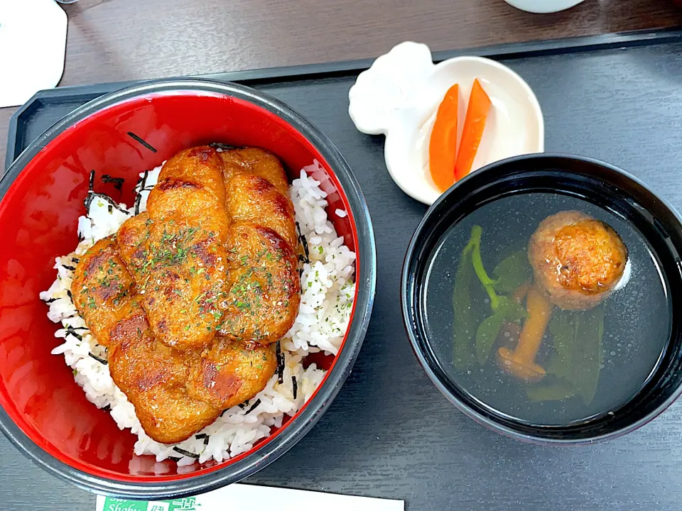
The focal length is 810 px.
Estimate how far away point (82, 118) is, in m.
0.34
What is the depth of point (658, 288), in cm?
31.6
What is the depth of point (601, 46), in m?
0.37
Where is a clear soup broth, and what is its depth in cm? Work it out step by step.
Position in the image: (533, 324)
Endpoints: (428, 265), (661, 354)
Apparent size = √((661 - 428)² + (354 - 265)²) = 249 px
Physical size ≈ 9.8 cm
Distance = focal length · physical size / apparent size = 810 · 9.8 / 249 = 31.9 cm
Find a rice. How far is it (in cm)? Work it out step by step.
Position in the image: (295, 344)
Endpoints: (67, 363), (353, 293)
Apparent size = √((353 - 67)² + (363 - 293)²) = 294 px
Physical size ≈ 12.3 cm
Distance = focal length · physical size / apparent size = 810 · 12.3 / 294 = 33.9 cm
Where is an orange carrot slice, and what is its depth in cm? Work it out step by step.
Position in the image: (444, 140)
Endpoints: (440, 189), (452, 85)
Apparent size = √((452 - 440)² + (189 - 85)²) = 105 px
Physical size ≈ 4.7 cm
Distance = focal length · physical size / apparent size = 810 · 4.7 / 105 = 36.3 cm
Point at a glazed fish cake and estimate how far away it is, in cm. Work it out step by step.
Position in the image: (181, 250)
Endpoints: (177, 347), (188, 150)
Apparent size = √((188 - 177)² + (347 - 150)²) = 197 px
Physical size ≈ 7.9 cm
Distance = focal length · physical size / apparent size = 810 · 7.9 / 197 = 32.5 cm
